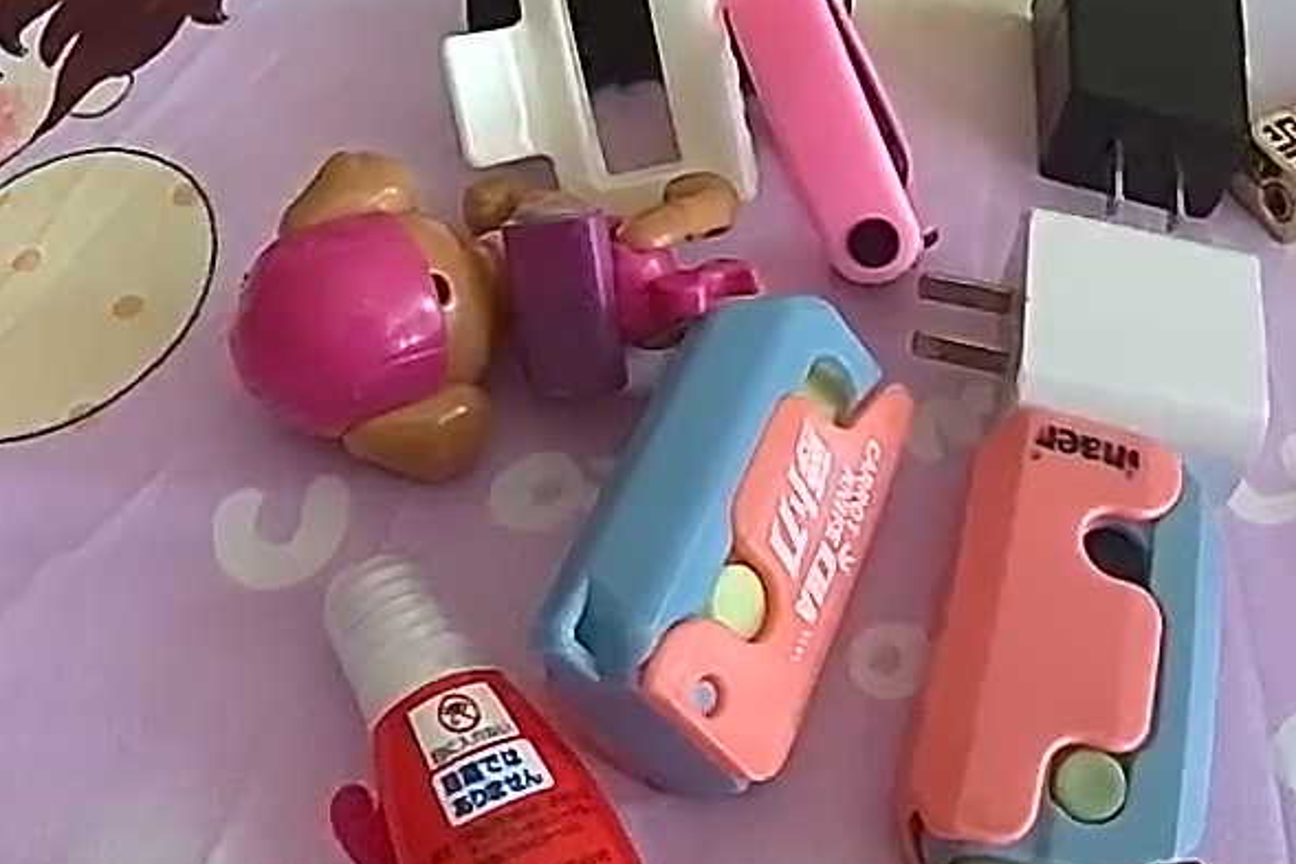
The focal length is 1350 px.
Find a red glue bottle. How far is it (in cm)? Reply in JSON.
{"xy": [518, 847], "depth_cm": 16.0}
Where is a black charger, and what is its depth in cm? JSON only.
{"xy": [1138, 67], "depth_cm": 22.7}
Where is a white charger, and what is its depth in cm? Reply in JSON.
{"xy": [1145, 330], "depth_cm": 19.5}
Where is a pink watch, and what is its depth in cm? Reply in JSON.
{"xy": [826, 100], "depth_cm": 19.8}
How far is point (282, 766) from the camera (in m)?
0.183
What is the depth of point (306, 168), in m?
0.243
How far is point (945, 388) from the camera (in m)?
0.219
